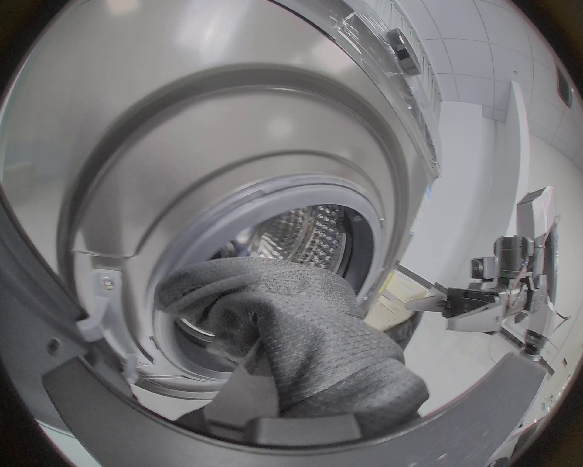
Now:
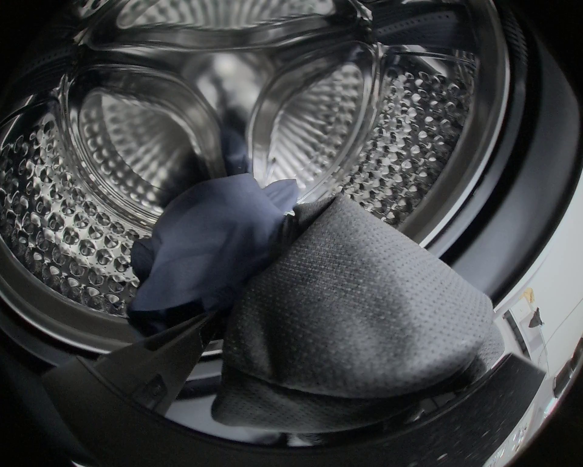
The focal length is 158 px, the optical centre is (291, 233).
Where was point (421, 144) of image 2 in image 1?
[334, 242]
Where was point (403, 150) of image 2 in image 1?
[326, 244]
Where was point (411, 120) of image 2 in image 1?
[329, 232]
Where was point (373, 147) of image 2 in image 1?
[313, 241]
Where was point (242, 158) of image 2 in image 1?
[245, 259]
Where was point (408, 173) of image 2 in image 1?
[328, 257]
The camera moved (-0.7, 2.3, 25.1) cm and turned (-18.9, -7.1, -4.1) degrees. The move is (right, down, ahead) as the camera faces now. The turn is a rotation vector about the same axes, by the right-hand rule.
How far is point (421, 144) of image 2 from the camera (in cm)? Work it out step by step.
Same point in image 1: (334, 242)
Lens distortion: too large to triangulate
Estimated depth ≈ 17.1 cm
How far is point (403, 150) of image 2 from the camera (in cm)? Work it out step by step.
Same point in image 1: (326, 244)
Lens distortion: too large to triangulate
Estimated depth ≈ 19.9 cm
